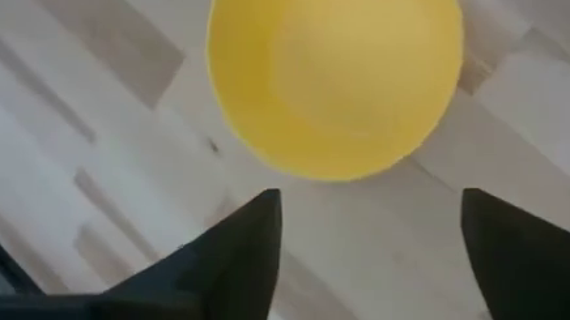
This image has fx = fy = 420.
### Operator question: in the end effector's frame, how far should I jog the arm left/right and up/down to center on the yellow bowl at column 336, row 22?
0.3 inches to the left, then 1.2 inches up

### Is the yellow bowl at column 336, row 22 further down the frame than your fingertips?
no

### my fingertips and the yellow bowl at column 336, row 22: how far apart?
5.6 inches

